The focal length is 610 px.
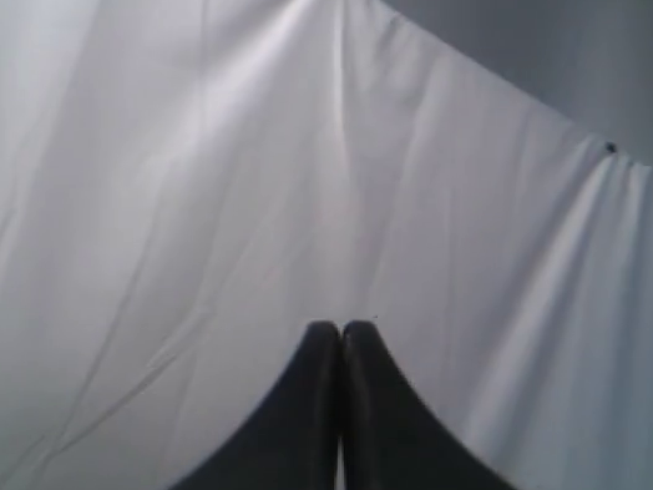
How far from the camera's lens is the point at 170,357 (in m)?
0.85

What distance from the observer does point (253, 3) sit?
2.890 feet

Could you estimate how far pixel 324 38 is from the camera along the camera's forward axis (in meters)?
0.92

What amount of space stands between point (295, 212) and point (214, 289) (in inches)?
6.51

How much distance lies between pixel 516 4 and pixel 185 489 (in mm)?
1183

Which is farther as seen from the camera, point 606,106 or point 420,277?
point 606,106

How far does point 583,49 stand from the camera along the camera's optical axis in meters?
1.17

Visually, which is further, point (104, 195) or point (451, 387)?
point (451, 387)

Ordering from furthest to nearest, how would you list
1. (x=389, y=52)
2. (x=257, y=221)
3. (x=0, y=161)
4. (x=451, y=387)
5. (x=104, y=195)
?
(x=451, y=387) → (x=389, y=52) → (x=257, y=221) → (x=104, y=195) → (x=0, y=161)

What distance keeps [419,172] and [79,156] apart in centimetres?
52.5

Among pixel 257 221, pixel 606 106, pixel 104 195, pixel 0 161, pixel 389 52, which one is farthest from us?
pixel 606 106

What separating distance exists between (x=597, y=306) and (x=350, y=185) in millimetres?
614

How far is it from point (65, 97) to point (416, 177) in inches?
21.39

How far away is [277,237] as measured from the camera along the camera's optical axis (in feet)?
3.01

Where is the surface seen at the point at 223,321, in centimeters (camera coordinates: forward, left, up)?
(88.3, 14.6, -10.7)

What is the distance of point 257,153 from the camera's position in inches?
34.99

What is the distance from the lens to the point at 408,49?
99.0 cm

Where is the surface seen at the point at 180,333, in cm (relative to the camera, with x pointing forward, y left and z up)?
(85.3, 19.9, -12.0)

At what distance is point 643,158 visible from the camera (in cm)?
127.1

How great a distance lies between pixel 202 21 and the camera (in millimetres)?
856

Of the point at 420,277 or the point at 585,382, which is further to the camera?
the point at 585,382

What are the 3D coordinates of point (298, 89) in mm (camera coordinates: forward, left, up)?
(906, 42, 234)

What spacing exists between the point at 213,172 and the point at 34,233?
23.9cm
